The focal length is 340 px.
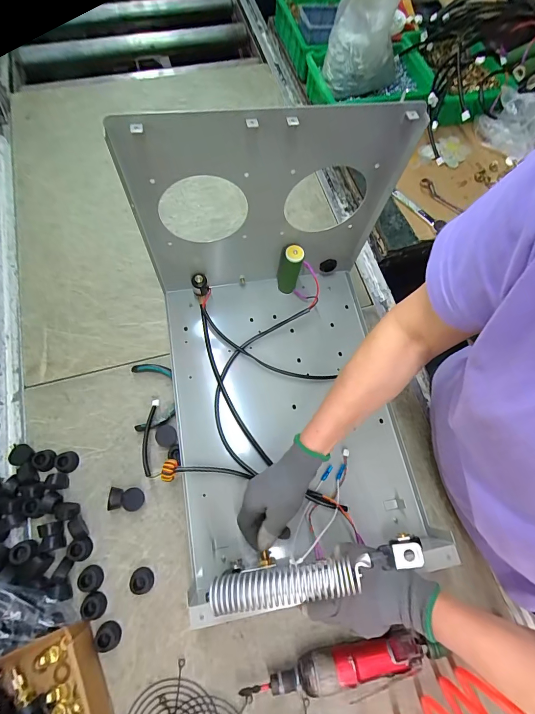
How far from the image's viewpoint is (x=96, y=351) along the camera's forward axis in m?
0.57

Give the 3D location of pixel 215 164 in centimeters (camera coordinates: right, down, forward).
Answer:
(-5.6, -20.8, 37.1)

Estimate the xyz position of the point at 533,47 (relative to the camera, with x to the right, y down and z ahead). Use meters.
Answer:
(0.533, -0.618, 0.686)

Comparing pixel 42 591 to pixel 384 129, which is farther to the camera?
pixel 42 591

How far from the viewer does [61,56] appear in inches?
35.19

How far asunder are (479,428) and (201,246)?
41.1cm

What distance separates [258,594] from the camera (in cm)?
32.8

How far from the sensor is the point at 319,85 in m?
0.72

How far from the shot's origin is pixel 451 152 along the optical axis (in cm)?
71.3

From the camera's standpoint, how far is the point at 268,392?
21.29 inches

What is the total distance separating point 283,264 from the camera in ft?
1.82

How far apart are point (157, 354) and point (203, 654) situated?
419 millimetres

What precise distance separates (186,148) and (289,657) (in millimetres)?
614

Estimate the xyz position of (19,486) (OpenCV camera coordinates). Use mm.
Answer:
(-342, 179, 473)

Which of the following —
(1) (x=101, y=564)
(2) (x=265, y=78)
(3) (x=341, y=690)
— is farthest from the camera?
(2) (x=265, y=78)

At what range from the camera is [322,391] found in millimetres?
540

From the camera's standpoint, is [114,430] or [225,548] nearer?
[225,548]

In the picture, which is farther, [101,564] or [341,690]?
[101,564]

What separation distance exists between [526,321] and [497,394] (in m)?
0.06

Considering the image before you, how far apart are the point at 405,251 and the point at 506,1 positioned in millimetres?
612

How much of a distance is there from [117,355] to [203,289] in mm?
179

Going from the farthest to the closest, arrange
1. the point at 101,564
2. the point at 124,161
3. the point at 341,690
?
1. the point at 101,564
2. the point at 341,690
3. the point at 124,161

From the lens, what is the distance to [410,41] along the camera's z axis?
74.6cm
